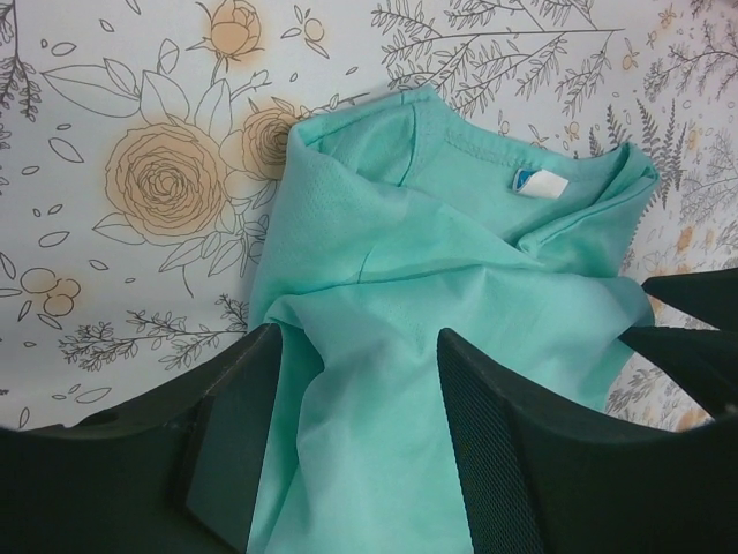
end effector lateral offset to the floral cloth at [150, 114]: left by 2.6 in
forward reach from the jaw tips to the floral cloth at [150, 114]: 2.1 in
